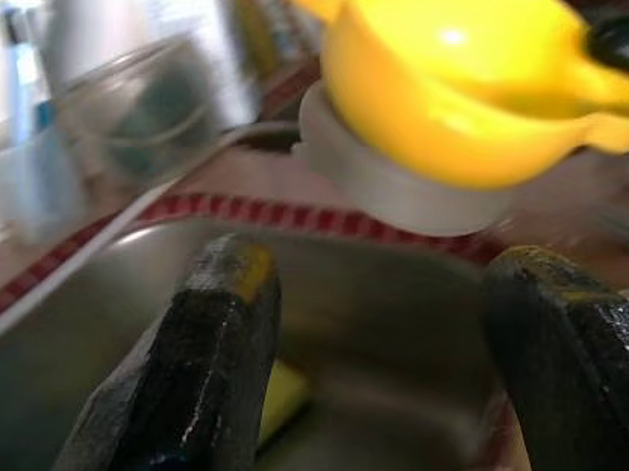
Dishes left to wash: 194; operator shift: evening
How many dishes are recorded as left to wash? There are 194 dishes left to wash.
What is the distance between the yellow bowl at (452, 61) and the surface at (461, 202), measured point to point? approx. 3.4in
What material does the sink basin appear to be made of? Shiny metal, possibly stainless steel
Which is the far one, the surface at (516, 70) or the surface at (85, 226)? the surface at (85, 226)
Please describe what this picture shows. The picture shows a blurred view of a sink with a yellow object lying inside it, a yellow bowl-shaped item above a whitish one near its far edge, a clear container to the left, and two dark gripper jaws in the foreground.
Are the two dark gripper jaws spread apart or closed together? The two gripper jaws are spread apart.
